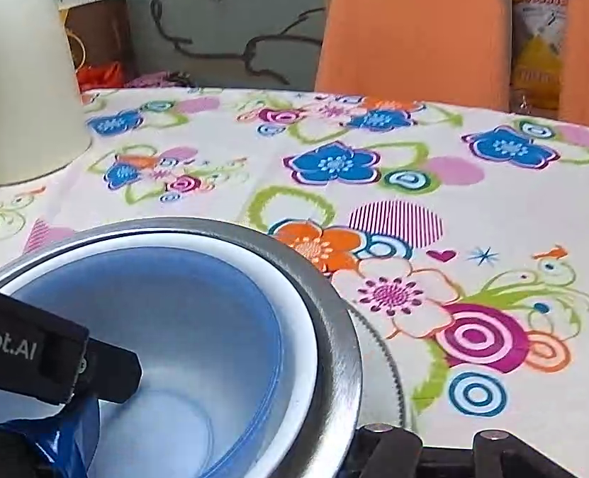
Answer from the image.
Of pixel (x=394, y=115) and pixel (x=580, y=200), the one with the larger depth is pixel (x=394, y=115).
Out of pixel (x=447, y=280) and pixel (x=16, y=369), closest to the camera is pixel (x=16, y=369).
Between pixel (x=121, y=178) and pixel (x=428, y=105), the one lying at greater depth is pixel (x=428, y=105).
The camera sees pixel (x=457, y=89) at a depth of 88.2 centimeters.
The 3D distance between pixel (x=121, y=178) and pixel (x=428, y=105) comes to 32.4 centimeters.
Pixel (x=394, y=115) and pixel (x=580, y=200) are 21.7 centimeters apart.
